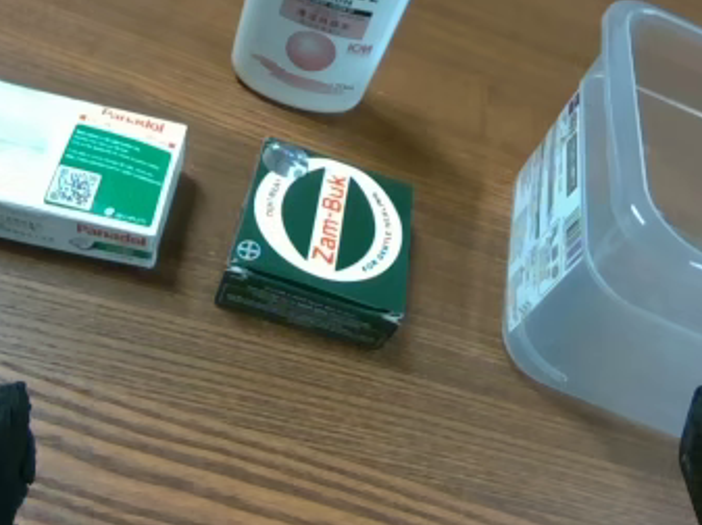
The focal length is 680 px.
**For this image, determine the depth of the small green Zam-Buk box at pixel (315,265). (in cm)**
22.8 cm.

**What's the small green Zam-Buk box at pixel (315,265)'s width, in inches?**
That'd be about 2.4 in.

